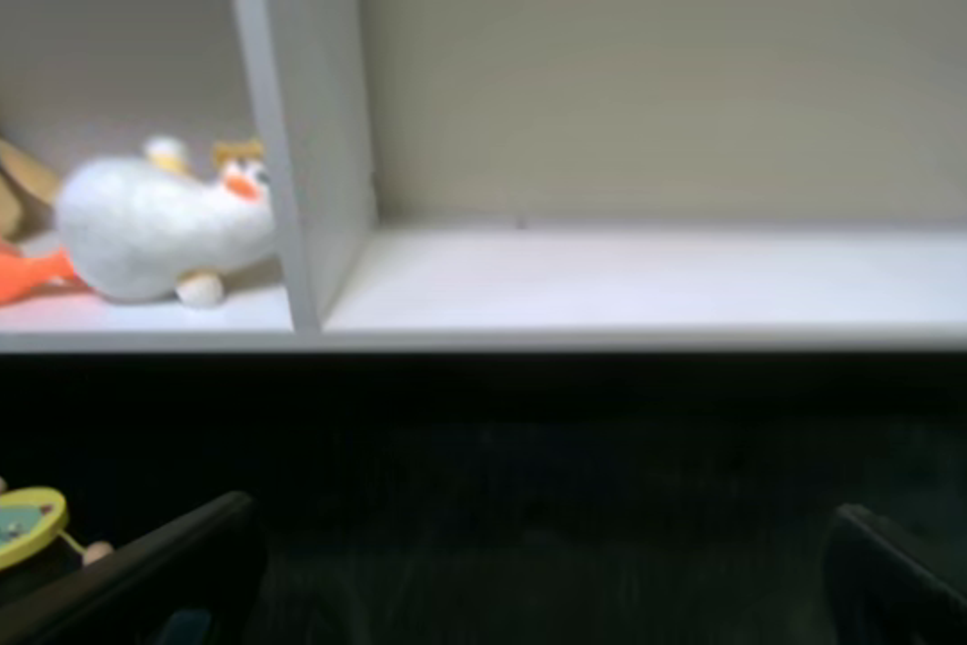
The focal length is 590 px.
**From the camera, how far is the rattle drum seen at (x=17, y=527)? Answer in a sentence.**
The image puts the rattle drum seen at (x=17, y=527) at a depth of 0.28m.

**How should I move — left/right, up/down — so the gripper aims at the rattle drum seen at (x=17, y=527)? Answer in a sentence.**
Aiming the tool tip at the rattle drum seen at (x=17, y=527) without moving forward requires 0.25m to the left and 0.14m down.

